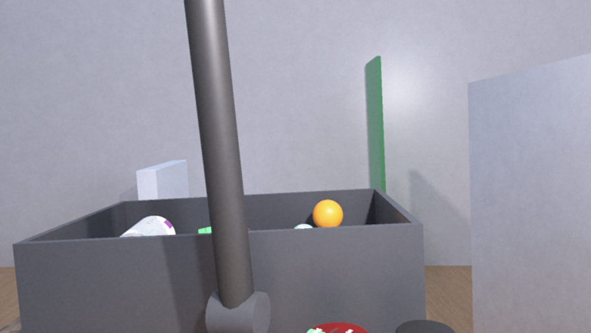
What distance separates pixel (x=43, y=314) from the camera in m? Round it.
approximately 0.68m

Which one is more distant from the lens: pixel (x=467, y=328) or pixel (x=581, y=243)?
pixel (x=467, y=328)

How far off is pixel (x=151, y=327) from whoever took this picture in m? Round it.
approximately 0.68m

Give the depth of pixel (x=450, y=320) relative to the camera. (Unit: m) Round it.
approximately 2.45m

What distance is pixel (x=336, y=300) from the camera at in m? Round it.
approximately 0.67m

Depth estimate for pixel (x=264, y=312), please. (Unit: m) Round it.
approximately 0.60m

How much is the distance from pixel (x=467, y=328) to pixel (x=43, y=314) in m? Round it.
approximately 2.17m

